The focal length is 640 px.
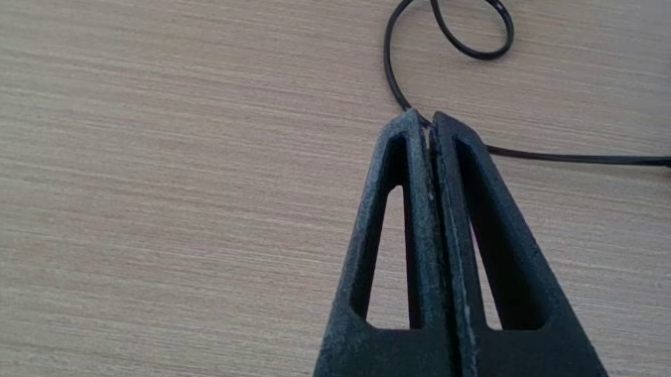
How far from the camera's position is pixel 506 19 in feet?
1.167

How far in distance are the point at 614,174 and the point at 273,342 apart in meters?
0.183

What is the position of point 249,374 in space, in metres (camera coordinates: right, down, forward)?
(-0.031, 0.066, 0.238)

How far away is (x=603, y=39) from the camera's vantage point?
365 millimetres

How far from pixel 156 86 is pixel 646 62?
0.881 ft

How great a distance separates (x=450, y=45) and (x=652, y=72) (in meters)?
0.118

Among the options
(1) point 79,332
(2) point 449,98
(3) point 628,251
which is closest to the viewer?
(1) point 79,332

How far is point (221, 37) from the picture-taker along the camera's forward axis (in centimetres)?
33.5

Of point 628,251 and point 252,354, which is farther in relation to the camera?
point 628,251

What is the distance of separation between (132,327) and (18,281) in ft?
0.158

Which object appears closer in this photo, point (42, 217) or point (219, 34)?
point (42, 217)

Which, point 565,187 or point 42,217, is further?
point 565,187

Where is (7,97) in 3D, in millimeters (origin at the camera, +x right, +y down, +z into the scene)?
(-150, -42, 300)

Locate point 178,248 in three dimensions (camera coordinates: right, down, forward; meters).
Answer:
(-0.063, 0.023, 0.264)

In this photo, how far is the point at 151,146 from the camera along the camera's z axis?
0.291 metres

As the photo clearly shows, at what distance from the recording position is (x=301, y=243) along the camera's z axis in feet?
0.886

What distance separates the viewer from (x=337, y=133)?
305 mm

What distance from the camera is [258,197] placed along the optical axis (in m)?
0.281

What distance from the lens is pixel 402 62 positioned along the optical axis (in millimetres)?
338

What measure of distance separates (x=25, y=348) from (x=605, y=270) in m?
0.231

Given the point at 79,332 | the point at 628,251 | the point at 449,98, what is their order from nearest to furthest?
the point at 79,332
the point at 628,251
the point at 449,98

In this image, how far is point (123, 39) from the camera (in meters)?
0.328

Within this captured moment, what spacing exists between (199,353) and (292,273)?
47mm
